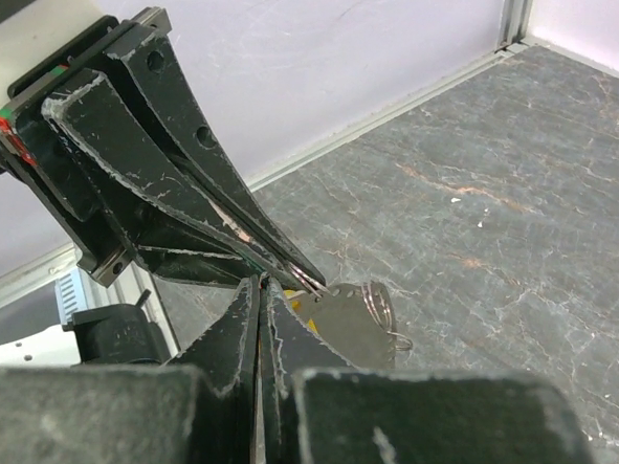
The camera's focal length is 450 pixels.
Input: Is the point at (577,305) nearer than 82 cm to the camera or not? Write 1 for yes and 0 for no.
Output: 1
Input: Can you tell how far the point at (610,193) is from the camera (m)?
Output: It's roughly 0.56 m from the lens.
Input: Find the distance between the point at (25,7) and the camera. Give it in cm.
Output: It's roughly 13 cm from the lens.
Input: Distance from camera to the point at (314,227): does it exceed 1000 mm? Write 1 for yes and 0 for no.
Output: 0
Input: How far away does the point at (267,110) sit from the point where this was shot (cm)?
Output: That's 68 cm.
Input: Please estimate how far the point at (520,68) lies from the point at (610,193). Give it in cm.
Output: Estimated: 27 cm.
